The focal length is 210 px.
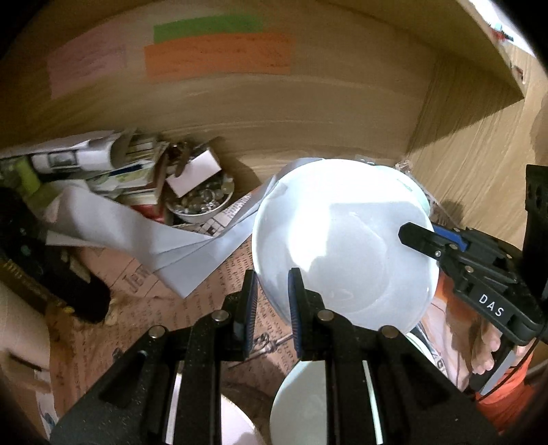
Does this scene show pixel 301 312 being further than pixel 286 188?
No

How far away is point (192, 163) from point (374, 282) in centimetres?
24.1

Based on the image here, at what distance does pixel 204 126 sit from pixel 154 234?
0.568 feet

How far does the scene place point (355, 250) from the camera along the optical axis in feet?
0.489

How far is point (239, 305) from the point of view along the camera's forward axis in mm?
86

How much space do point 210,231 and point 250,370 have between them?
181 mm

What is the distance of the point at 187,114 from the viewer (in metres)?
0.261

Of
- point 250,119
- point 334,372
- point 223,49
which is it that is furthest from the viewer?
point 250,119

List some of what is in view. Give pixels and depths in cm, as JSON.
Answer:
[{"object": "large white plate", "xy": [343, 246], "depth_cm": 15.0}]

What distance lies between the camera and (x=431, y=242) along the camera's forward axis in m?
0.112

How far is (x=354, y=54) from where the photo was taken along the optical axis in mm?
240

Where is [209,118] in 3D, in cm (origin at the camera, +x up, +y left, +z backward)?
(15.3, 9.5, -27.7)

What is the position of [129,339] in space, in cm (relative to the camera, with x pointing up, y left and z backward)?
(-13.6, 16.5, -17.0)

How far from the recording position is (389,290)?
132 millimetres

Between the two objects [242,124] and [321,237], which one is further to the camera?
[242,124]

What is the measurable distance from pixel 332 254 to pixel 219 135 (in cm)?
25.3

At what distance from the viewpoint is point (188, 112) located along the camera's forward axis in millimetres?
258

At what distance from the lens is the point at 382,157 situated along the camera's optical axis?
422 millimetres
